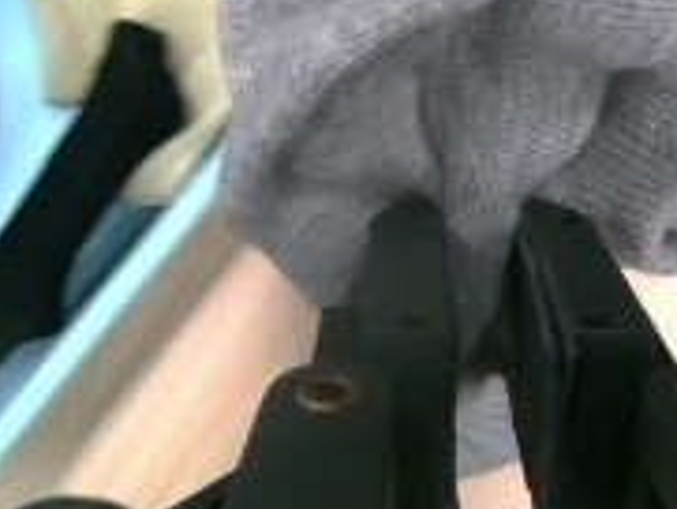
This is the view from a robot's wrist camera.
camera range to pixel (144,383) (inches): 10.6
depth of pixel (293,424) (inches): 2.7
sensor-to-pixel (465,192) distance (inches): 4.3
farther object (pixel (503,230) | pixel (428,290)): pixel (503,230)
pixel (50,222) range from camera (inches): 9.0
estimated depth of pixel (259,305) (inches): 10.6
